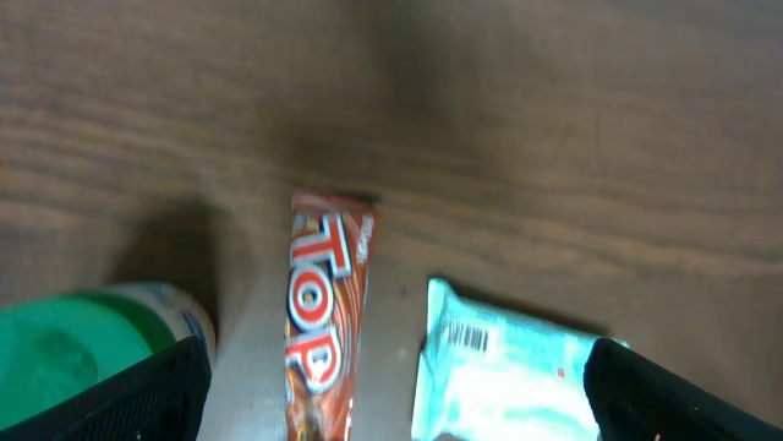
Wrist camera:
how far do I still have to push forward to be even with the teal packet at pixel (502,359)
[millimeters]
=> approx. 89 mm
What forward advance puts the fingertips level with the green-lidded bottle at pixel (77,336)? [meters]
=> approx. 0.026 m
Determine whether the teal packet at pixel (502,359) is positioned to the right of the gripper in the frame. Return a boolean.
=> true
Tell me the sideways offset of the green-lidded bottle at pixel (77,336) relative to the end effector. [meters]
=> left: 0.101 m
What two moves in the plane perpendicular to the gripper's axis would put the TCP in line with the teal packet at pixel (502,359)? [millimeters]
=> right: 59 mm, down: 90 mm
